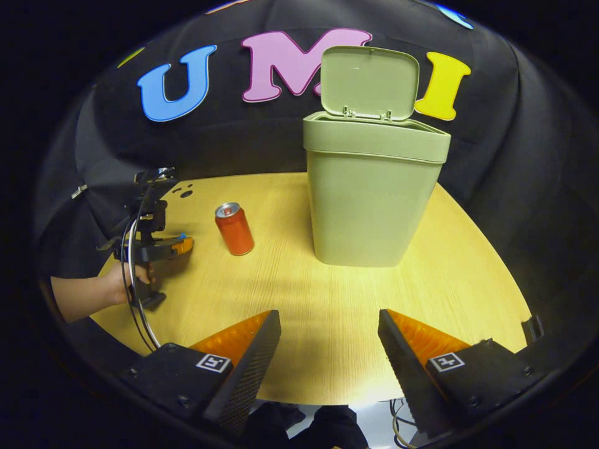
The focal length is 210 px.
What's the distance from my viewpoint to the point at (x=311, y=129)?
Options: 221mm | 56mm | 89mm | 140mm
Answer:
221mm
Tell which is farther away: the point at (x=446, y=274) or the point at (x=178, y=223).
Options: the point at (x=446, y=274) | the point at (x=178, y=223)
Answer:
the point at (x=178, y=223)
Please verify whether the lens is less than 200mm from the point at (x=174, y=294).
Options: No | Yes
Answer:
No
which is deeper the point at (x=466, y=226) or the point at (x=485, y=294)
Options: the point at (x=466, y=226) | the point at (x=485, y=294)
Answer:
the point at (x=466, y=226)
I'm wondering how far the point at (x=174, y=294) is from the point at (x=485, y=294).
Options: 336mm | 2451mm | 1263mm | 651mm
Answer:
651mm
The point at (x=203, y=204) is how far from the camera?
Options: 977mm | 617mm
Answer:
617mm
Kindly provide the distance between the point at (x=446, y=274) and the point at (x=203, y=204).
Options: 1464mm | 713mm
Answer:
713mm
